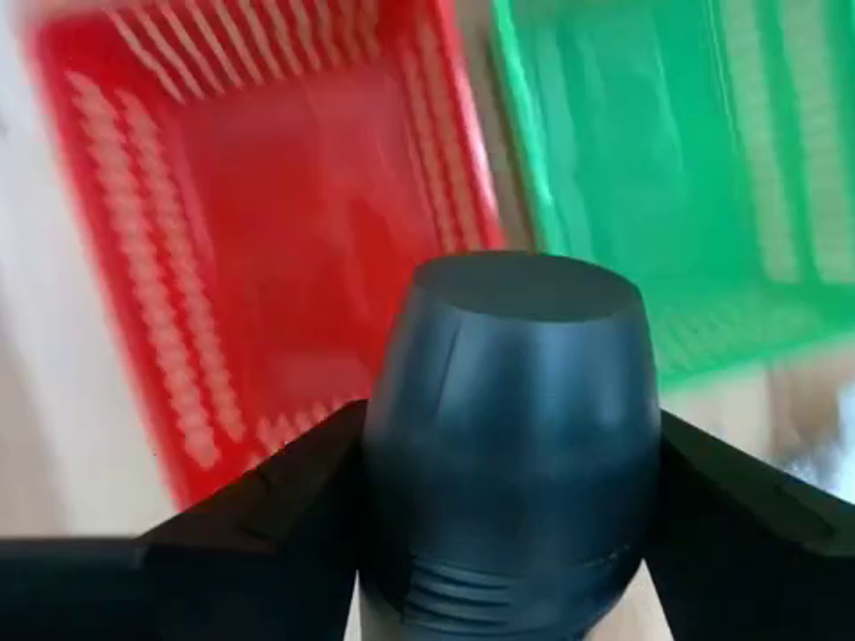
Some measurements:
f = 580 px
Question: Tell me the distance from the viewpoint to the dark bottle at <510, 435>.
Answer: In this image, the depth of the dark bottle at <510, 435> is roughly 7.1 cm.

